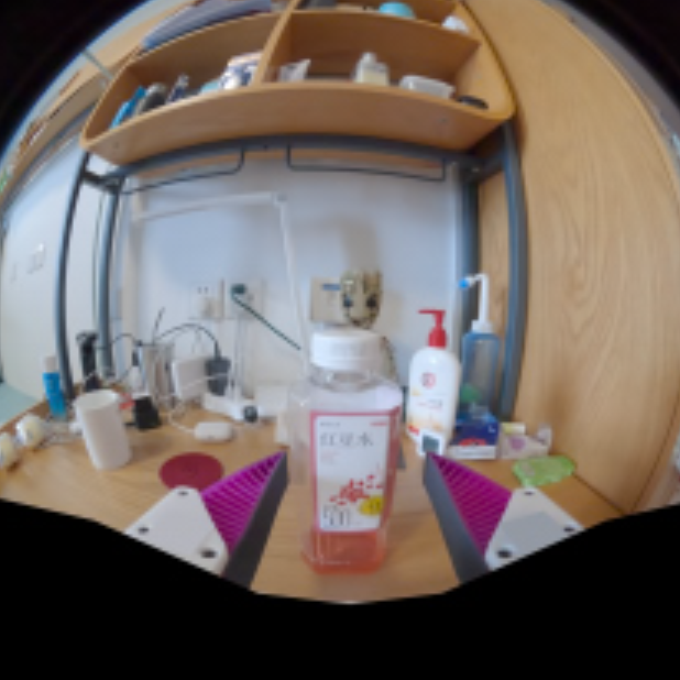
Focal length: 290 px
1. Depth to pixel <424, 364>, please.
A. 920 mm B. 1440 mm C. 588 mm D. 375 mm
D
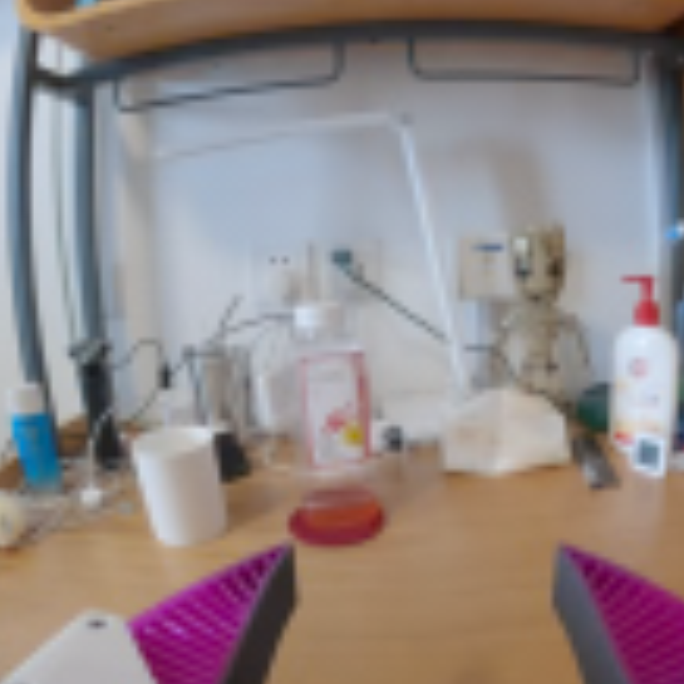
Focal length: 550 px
2. Depth to pixel <580, 65>, please.
A. 1413 mm B. 307 mm C. 3033 mm D. 658 mm
D
